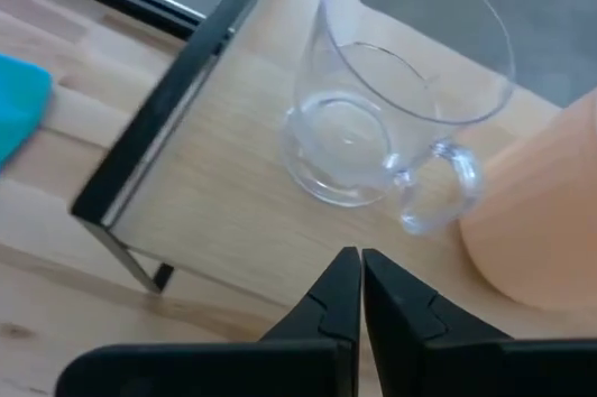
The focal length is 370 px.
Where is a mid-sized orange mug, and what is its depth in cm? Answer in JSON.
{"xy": [578, 228], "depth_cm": 12.4}
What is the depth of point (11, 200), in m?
0.267
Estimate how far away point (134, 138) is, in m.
0.129
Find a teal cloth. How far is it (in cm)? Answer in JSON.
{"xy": [12, 82], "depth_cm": 29.0}
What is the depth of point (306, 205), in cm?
17.6
